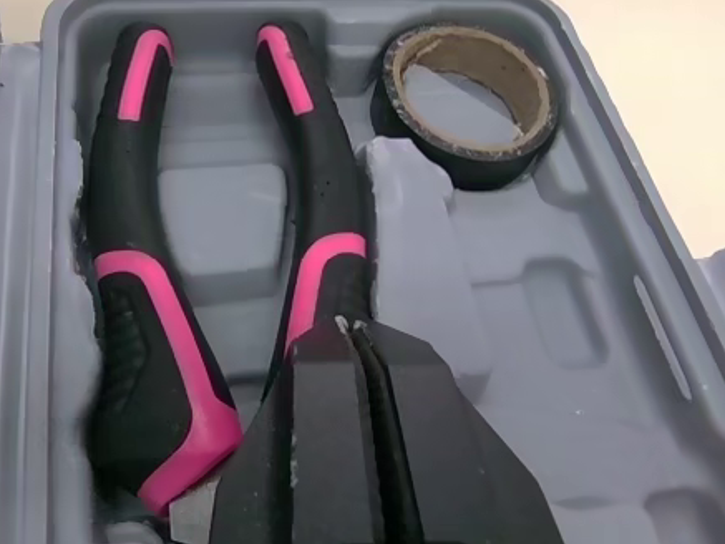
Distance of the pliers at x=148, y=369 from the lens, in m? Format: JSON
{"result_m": 0.098}
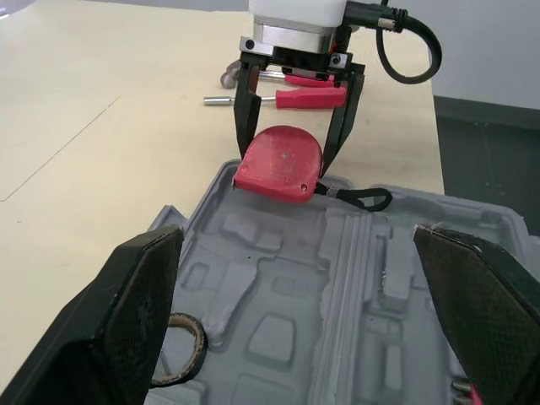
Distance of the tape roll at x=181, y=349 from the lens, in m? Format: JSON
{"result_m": 0.197}
